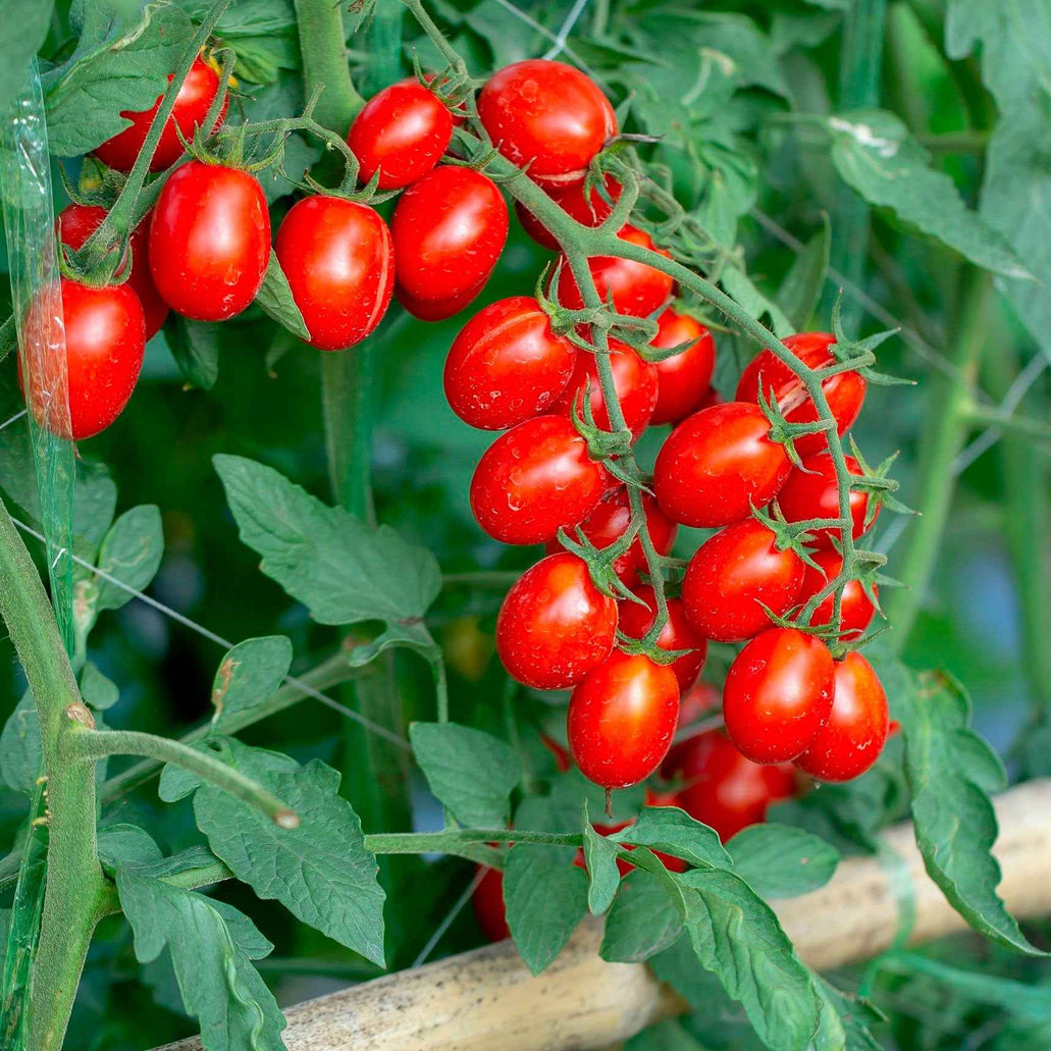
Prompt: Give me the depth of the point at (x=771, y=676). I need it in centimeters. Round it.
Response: about 44 centimetres

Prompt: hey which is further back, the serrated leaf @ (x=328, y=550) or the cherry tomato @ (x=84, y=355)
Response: the serrated leaf

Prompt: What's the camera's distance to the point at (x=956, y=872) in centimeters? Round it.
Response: about 49 centimetres

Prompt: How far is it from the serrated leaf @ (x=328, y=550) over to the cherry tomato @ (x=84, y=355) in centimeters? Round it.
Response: about 10 centimetres

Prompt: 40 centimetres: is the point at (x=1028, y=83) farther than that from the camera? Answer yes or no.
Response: yes

